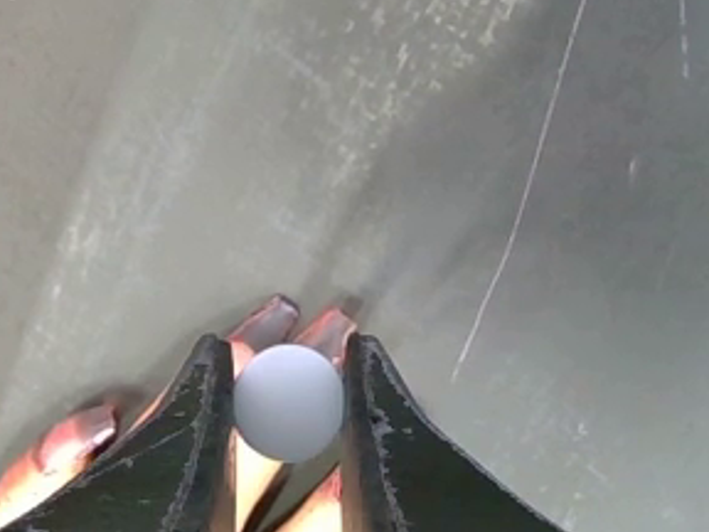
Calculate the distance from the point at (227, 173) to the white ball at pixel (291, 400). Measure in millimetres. roughly 67 mm
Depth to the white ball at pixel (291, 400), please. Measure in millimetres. It's about 129 mm away.
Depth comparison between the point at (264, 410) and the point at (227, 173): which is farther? The point at (227, 173) lies farther out.
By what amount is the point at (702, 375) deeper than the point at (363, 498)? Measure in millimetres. About 81 mm.
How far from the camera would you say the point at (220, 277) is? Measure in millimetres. Looks like 196 mm.
